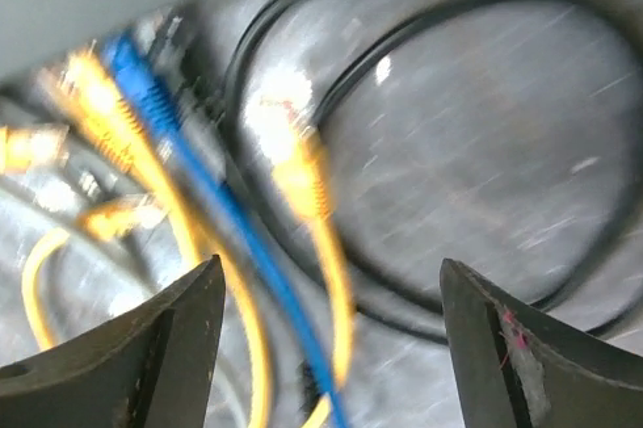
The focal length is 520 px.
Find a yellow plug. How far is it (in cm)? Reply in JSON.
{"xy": [1, 150], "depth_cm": 17.8}
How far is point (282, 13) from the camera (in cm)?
15.7
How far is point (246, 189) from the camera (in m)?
0.19
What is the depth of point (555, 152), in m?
0.16
